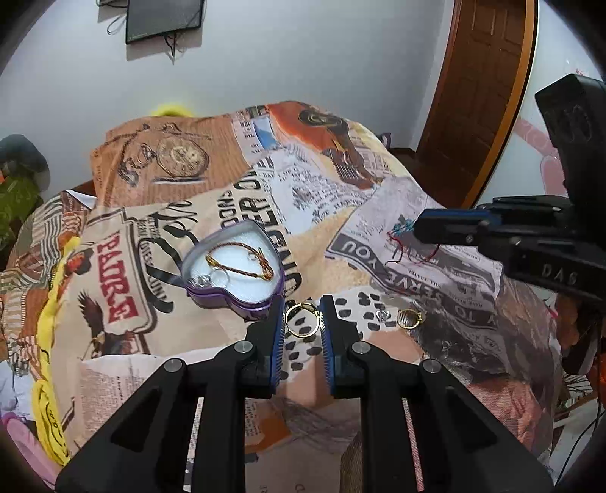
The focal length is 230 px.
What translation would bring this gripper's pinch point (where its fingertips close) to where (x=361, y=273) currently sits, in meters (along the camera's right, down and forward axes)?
(0.055, -0.007, 0.085)

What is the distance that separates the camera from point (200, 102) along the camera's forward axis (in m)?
1.032

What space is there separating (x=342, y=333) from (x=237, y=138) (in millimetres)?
643

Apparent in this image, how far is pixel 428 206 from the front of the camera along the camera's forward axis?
0.361 metres

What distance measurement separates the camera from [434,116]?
160.9cm

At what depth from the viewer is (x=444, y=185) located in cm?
172.5

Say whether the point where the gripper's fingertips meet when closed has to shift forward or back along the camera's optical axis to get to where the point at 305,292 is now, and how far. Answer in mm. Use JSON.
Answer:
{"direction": "forward", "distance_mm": 83}

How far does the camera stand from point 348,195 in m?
0.310

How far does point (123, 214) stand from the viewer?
34.1cm

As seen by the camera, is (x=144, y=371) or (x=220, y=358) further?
(x=144, y=371)

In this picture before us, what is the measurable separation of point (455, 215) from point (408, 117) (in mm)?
2166

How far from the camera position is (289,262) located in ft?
0.843

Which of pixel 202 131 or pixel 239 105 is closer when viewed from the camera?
pixel 202 131

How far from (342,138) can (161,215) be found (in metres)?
0.515

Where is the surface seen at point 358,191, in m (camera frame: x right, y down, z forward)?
(0.087, -0.084, 0.354)

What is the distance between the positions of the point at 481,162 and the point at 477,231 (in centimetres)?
187.2

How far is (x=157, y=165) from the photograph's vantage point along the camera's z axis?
40.3 centimetres

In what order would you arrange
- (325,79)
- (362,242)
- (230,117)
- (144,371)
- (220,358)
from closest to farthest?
1. (220,358)
2. (144,371)
3. (362,242)
4. (230,117)
5. (325,79)

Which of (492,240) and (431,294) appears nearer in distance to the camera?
(492,240)

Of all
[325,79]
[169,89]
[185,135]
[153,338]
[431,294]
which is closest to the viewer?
[153,338]

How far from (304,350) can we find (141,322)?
0.535 feet

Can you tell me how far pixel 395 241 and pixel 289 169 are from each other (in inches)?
8.52

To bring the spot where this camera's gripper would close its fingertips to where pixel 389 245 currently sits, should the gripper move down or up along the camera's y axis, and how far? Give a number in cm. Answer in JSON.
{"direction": "up", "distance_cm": 3.4}

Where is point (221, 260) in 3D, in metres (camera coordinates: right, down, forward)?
(-0.082, 0.016, 0.222)

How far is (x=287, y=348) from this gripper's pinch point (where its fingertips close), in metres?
0.068

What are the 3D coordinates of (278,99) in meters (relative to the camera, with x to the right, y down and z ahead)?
(-0.154, -0.890, 1.230)

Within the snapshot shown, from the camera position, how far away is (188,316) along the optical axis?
0.666 feet
